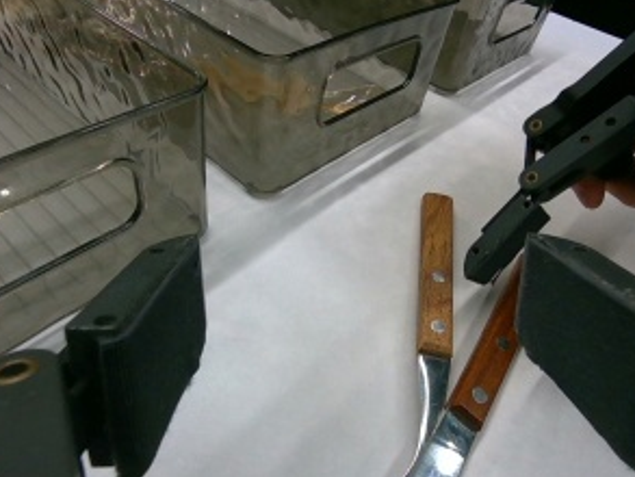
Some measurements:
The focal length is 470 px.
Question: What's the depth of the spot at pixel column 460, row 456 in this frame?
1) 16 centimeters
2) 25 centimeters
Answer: 1)

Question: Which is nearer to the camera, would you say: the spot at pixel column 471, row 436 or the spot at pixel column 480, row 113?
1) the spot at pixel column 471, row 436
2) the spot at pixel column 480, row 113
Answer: 1)

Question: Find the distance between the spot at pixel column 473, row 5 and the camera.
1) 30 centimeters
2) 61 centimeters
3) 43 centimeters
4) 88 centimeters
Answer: 1)

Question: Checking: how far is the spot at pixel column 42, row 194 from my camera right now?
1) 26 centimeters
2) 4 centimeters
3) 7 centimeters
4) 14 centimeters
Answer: 4)

